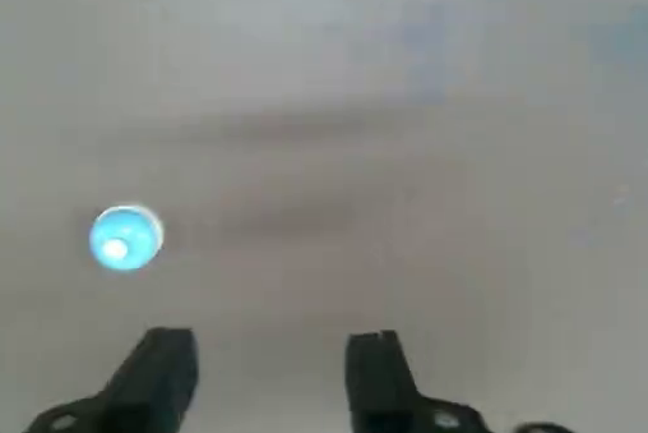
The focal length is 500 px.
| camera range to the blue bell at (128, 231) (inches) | 18 |
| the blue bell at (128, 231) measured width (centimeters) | 6 |
